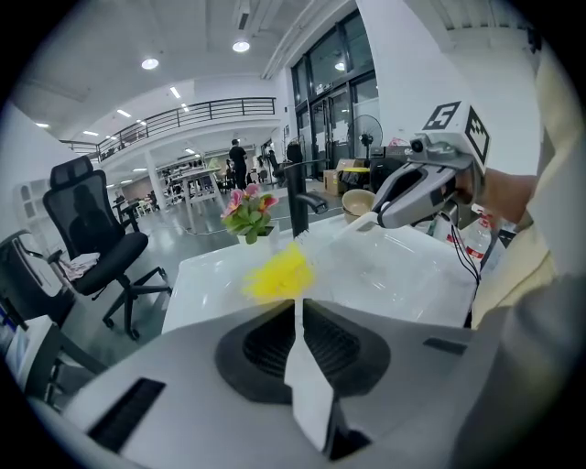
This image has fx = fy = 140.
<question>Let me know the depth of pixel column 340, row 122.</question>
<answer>107.7 in</answer>
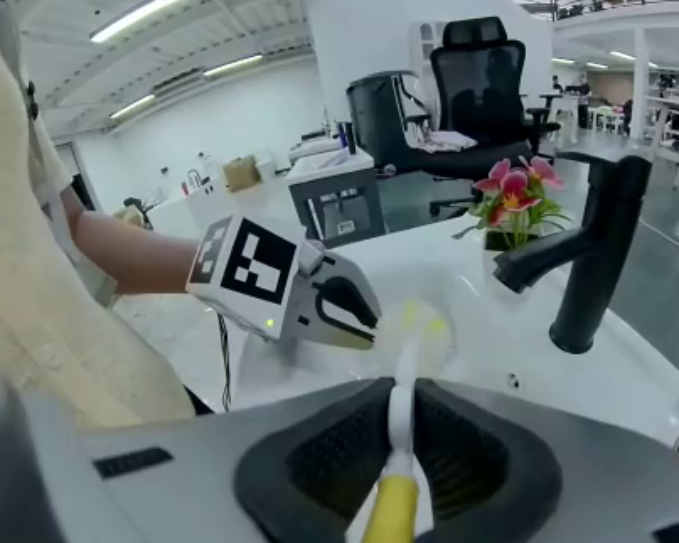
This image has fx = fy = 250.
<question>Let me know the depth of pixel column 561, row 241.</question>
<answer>4.6 in</answer>
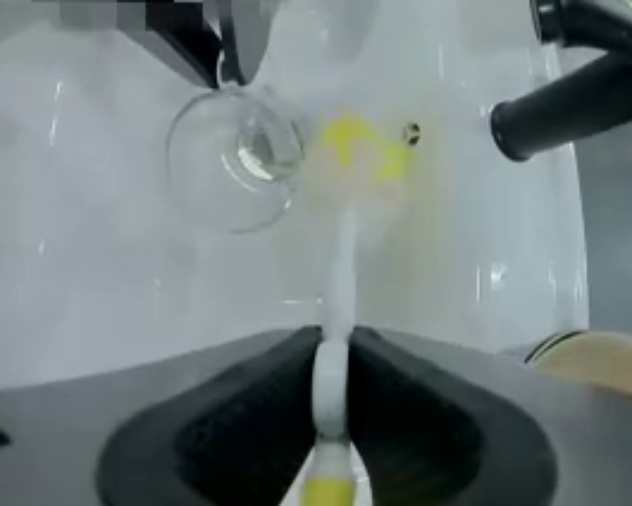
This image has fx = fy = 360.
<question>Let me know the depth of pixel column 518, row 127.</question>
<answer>7.8 in</answer>
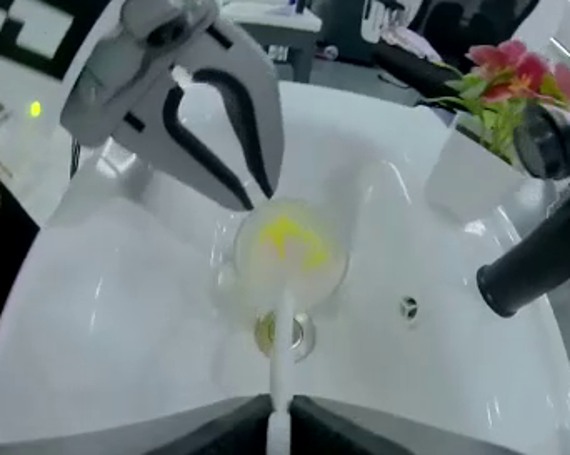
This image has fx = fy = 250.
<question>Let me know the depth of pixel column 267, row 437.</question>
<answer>3.1 in</answer>
